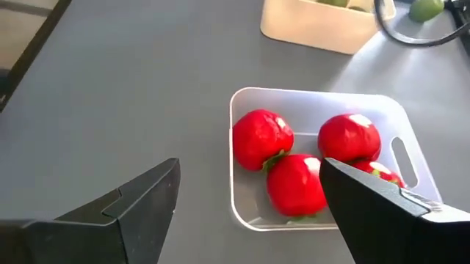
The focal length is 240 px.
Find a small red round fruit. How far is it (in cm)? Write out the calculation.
Location: (261, 131)
Endpoints: (244, 115), (271, 157)
Apparent size = sqrt((271 - 244)**2 + (157 - 115)**2) = 50 px
True size ~ 5.4 cm
Depth = focal length * true size / apparent size = 240 * 5.4 / 50 = 25.9 cm
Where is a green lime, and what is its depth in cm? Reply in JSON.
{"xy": [427, 11], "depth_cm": 46.1}
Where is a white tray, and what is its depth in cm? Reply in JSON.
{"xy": [317, 105], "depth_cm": 27.7}
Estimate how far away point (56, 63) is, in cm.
32.7
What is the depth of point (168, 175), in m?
0.09
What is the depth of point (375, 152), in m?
0.26
